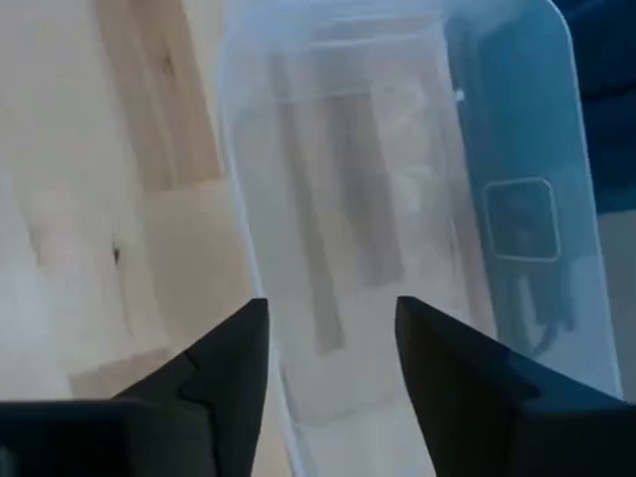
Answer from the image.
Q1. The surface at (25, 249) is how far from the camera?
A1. 18.5 cm

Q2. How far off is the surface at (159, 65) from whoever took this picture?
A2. 20.4 cm

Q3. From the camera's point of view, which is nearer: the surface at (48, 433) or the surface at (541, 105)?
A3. The surface at (48, 433)

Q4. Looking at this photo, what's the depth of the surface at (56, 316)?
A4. 19.0 cm

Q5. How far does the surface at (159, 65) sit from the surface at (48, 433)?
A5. 20.4 cm

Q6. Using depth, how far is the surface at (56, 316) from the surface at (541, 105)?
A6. 26.0 cm

